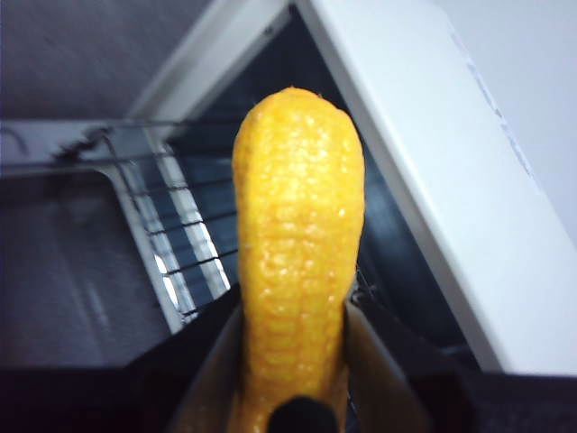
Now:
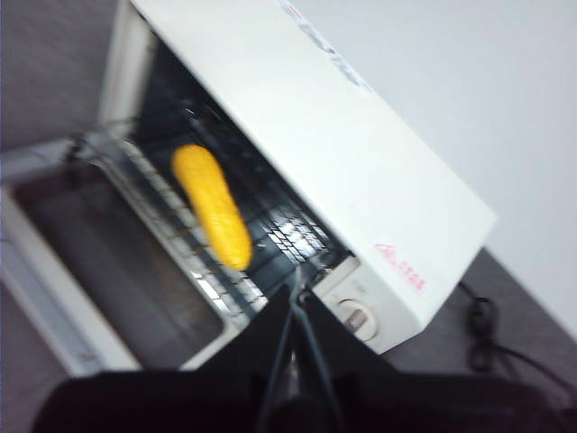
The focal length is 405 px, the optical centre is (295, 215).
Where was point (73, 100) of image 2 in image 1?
[97, 59]
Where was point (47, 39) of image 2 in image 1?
out of view
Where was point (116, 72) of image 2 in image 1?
[195, 47]
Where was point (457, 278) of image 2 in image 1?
out of view
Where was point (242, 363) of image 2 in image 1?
on the gripper
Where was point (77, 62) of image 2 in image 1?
[119, 7]
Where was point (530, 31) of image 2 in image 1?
out of view
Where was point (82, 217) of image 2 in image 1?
[58, 257]
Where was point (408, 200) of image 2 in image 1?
out of view
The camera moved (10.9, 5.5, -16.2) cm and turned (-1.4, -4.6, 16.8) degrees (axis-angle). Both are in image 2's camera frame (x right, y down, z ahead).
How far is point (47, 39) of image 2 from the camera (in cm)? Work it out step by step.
Same point in image 1: out of view, so can't triangulate
Estimated depth ≈ 53.7 cm
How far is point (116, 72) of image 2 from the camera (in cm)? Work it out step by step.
Same point in image 1: (195, 47)
Lens distortion: small
Without the rotation = (195, 47) rotated by (1.4, 4.6, -16.8) degrees = (183, 70)
Parallax in x = 183 − 116 = 67 px
Pixels from centre = 183 − 295 = -112 px
Depth = (focal length × move right − pixels from centre × move ahead) / parallax = (405 × 10.9 − (-112) × (-16.2)) / 67 = (4414.5 − 1814.4) / 67 = 2600.1 / 67 = 38.8 cm
